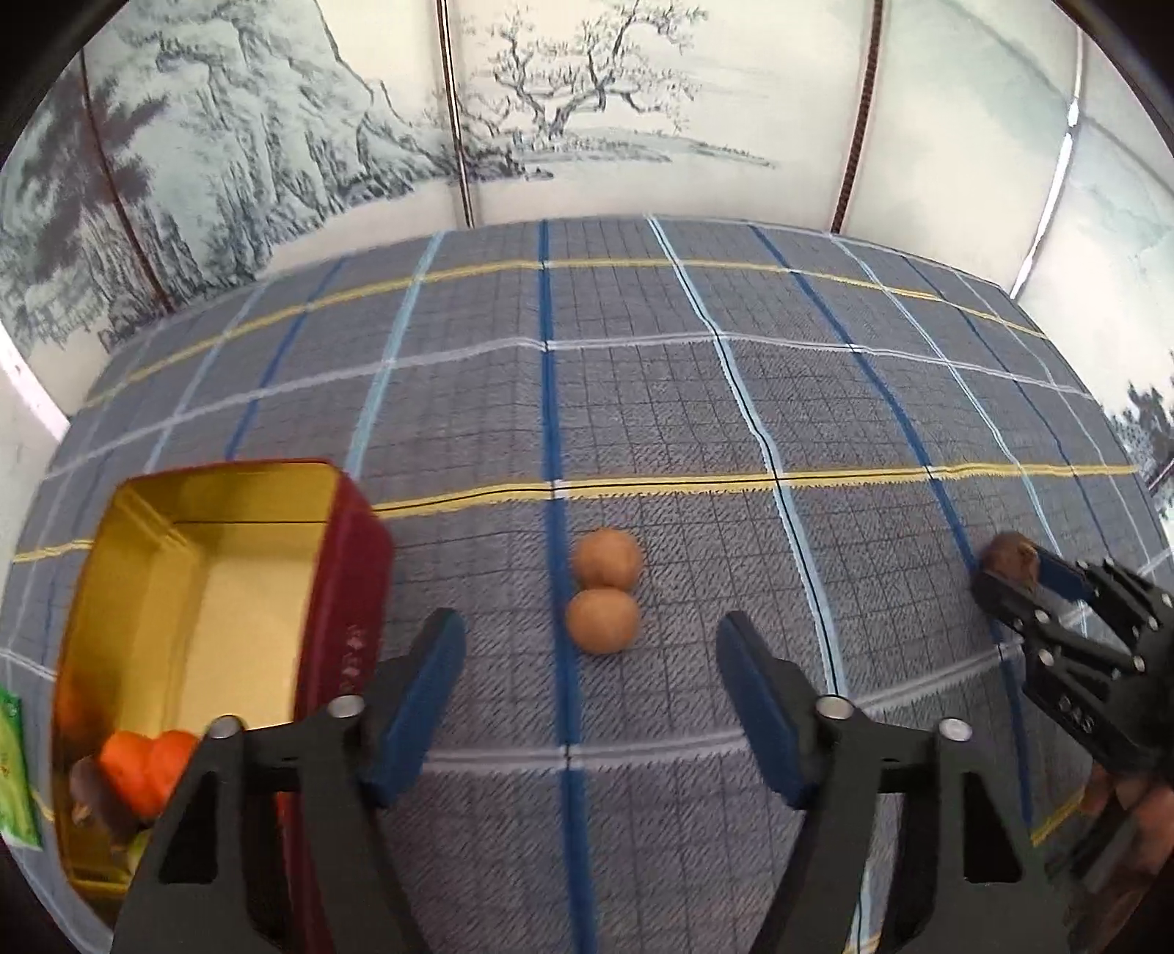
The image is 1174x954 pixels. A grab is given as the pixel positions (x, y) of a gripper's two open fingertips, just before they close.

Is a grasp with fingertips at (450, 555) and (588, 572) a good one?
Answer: No

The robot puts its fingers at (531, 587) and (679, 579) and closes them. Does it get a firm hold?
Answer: Yes

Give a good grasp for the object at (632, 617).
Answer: [[542, 595], [666, 600]]

